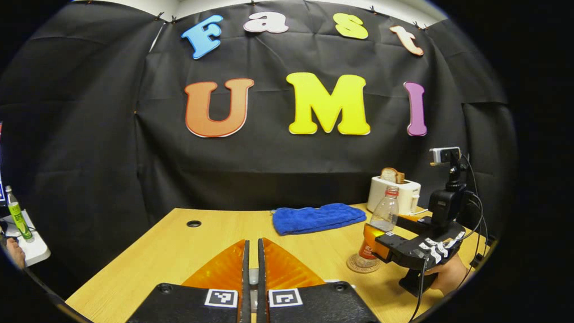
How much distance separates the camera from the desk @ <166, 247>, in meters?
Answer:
approximately 0.357 m
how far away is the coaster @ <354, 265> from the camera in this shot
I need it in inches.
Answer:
approximately 13.7 in
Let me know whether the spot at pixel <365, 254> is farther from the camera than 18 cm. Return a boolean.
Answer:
true
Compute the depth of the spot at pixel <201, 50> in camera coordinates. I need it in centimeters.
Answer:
approximately 69.0 cm
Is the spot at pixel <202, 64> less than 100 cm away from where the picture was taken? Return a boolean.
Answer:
true
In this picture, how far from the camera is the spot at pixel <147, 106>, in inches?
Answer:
approximately 24.4 in
